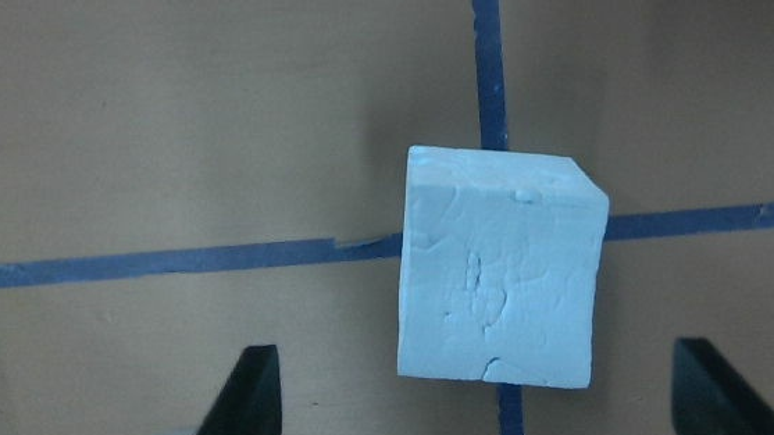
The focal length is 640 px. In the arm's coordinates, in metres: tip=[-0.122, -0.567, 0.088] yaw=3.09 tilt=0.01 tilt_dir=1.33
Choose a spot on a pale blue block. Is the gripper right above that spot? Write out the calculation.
Pale blue block: pixel (503, 227)
Spot straight below the gripper: (465, 306)
Gap right in the image ≈ 0.012 m
Gap up in the image ≈ 0.024 m
Image right, in the arm's axes = (cos(yaw), sin(yaw)) = (cos(3.09), sin(3.09)) = (-0.999, 0.052)
Image up, in the arm's axes = (-sin(yaw), cos(yaw)) = (-0.052, -0.999)
Move = gap right × image right + gap up × image up = 0.012 × (-0.999, 0.052) + 0.024 × (-0.052, -0.999) = (-0.013, -0.023) m
Target = tip + move = (-0.122, -0.567) + (-0.013, -0.023) = (-0.135, -0.590) m
Length of the move = √((-0.013)² + (-0.023)²) = 0.026 m
Lined up (within 0.02 m)? 0.026 ≥ 0.02, so no
